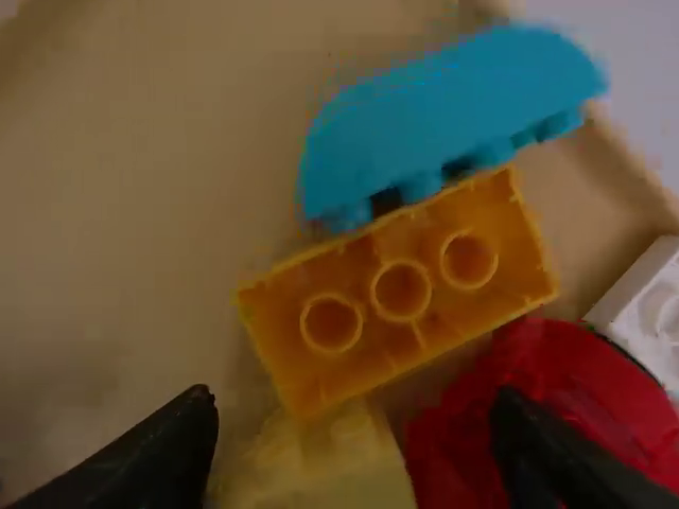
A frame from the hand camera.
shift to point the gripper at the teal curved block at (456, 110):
right: 0.8 in and up: 2.5 in
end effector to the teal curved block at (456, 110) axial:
0.6 in
